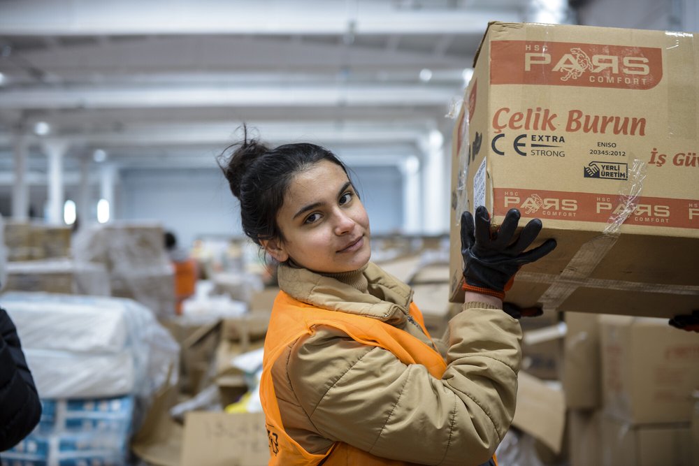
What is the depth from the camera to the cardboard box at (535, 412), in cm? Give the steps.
Edge pixels: (553, 381), (553, 452)
True size parallel to the image plane ~ 34.5 cm
Size in pixels = 452 - 381 = 71 px
Focal length ~ 550 px
Distance = focal length * true size / size in pixels = 550 * 34.5 / 71 = 267.3 cm
